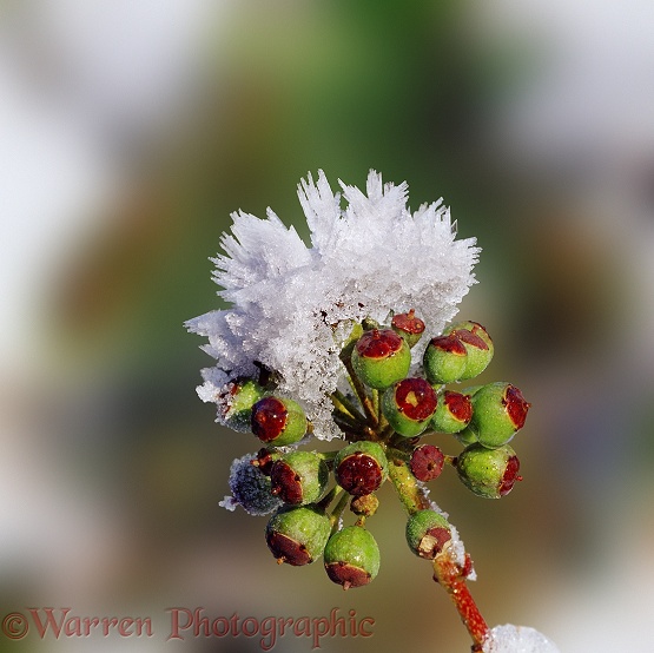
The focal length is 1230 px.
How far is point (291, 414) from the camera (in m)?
0.129
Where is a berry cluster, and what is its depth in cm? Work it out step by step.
Pixel: (376, 447)
Opposite edges: (249, 510), (508, 383)
Size in the image = √((508 − 249)² + (510 − 383)²) = 288 px
Actual size ≈ 3.1 cm
Depth = focal length × actual size / size in the image = 1230 × 3.1 / 288 = 13.2 cm
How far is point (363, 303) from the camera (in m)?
0.131
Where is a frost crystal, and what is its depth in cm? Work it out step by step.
Pixel: (328, 287)
Opposite edges: (198, 388), (450, 221)
Size in the image = √((450 − 198)² + (388 − 221)²) = 302 px
Actual size ≈ 3.2 cm
Depth = focal length × actual size / size in the image = 1230 × 3.2 / 302 = 13.0 cm
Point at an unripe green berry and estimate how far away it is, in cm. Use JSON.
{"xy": [488, 470], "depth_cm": 13.4}
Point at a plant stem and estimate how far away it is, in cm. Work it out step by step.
Pixel: (461, 594)
Opposite edges: (443, 547), (481, 650)
Size in the image = √((481 − 443)² + (650 − 547)²) = 110 px
Actual size ≈ 1.1 cm
Depth = focal length × actual size / size in the image = 1230 × 1.1 / 110 = 12.3 cm
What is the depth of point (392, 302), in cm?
13.3
